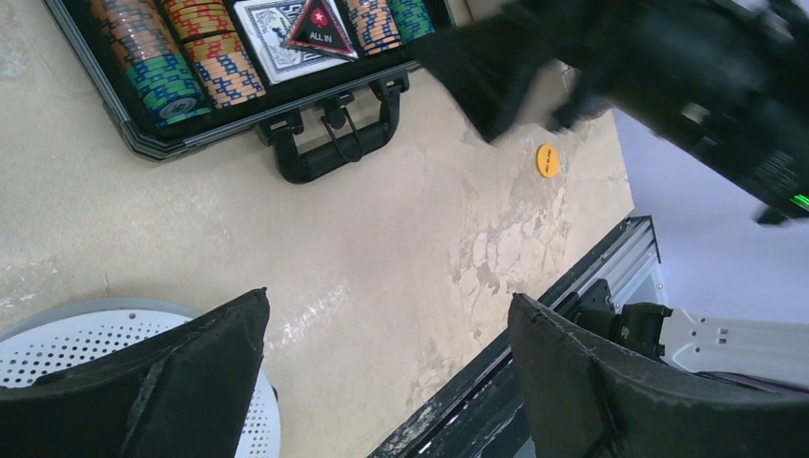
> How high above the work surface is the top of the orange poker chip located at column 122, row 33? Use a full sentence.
Measured up from the work surface, the highest point of the orange poker chip located at column 122, row 33 is at 0.046 m.
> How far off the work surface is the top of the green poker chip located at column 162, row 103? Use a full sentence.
The top of the green poker chip located at column 162, row 103 is 0.049 m above the work surface.
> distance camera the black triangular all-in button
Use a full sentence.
The distance from the camera to the black triangular all-in button comes out to 0.351 m.
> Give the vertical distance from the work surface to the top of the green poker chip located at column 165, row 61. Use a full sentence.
Measured up from the work surface, the highest point of the green poker chip located at column 165, row 61 is at 0.046 m.
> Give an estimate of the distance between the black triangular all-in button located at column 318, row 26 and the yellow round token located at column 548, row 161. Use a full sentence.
The estimated distance from the yellow round token located at column 548, row 161 to the black triangular all-in button located at column 318, row 26 is 0.378 m.
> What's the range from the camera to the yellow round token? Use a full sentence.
Seen from the camera, the yellow round token lies at a depth of 0.594 m.
